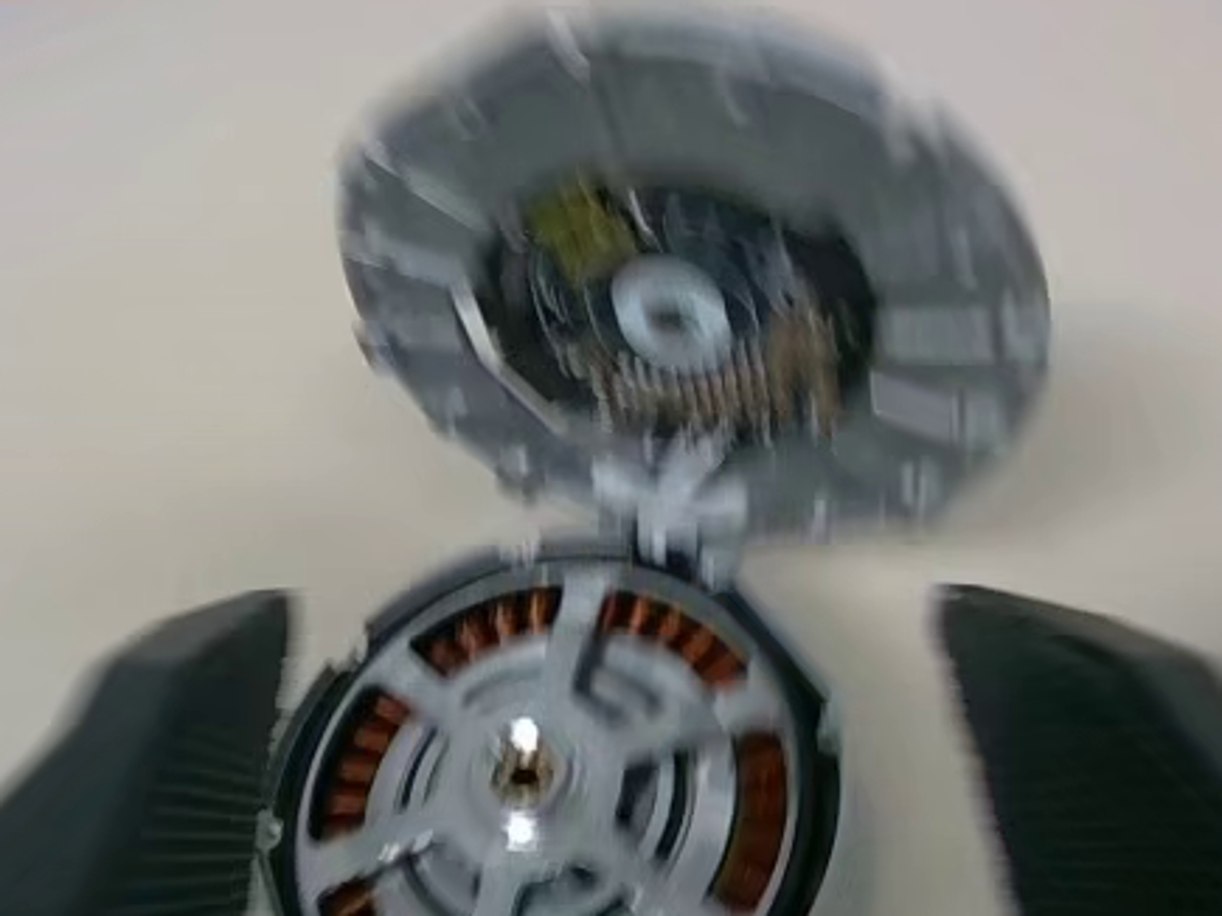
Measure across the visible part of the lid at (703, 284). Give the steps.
Actual size ≈ 9.6 cm
Endpoints: (443, 67), (951, 490)
Size in the image = √((951 - 443)² + (490 - 67)²) = 661 px
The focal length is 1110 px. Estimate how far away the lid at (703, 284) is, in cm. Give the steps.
Distance from the camera = focal length · actual size / size in the image = 1110 · 9.6 / 661 = 16.1 cm
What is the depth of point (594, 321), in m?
0.18
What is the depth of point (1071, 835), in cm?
8.1
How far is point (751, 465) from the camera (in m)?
0.18
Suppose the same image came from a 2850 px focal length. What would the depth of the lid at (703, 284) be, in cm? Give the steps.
Distance from the camera = focal length · actual size / size in the image = 2850 · 9.6 / 661 = 41.4 cm
